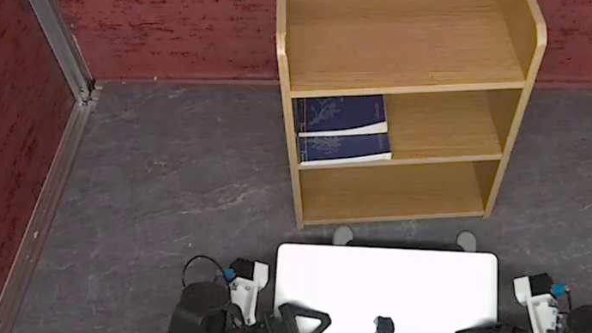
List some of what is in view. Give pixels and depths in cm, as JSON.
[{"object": "blue books on shelf", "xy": [329, 131], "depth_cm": 90.4}, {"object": "wooden bookshelf cabinet", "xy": [409, 47], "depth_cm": 83.0}]
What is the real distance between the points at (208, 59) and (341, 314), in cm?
60.6
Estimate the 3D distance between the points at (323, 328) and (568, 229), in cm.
45.8
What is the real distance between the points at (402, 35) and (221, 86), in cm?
50.2
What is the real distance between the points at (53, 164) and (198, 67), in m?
0.326
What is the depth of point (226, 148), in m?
1.138
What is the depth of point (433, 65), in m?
0.811
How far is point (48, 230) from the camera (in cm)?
103.3
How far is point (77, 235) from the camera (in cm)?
102.5
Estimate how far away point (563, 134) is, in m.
1.165
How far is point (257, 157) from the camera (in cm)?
111.8
